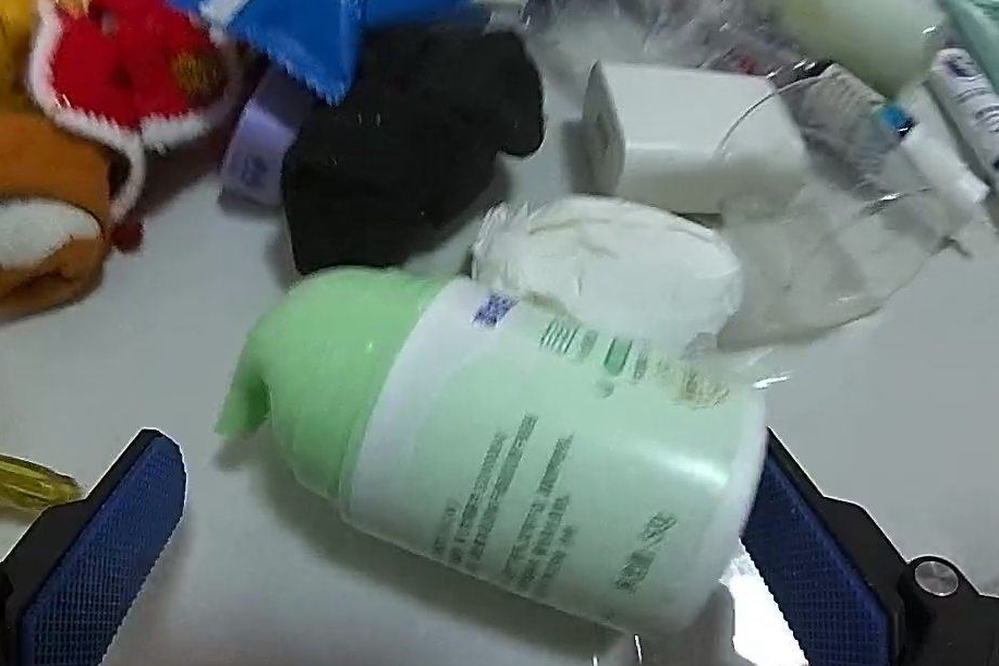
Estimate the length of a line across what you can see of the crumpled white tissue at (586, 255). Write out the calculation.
Physical size ~ 5.8 cm
Opposite edges: (484, 220), (739, 309)
Size in pixels = sqrt((739 - 484)**2 + (309 - 220)**2) = 270 px
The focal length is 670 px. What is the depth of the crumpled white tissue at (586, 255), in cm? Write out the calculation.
Distance = focal length * physical size / size in pixels = 670 * 5.8 / 270 = 14.4 cm
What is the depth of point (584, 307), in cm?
12.9
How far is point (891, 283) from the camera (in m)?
0.15
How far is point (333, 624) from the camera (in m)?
0.12
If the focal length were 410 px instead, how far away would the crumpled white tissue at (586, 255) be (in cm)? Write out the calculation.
Distance = focal length * physical size / size in pixels = 410 * 5.8 / 270 = 8.8 cm
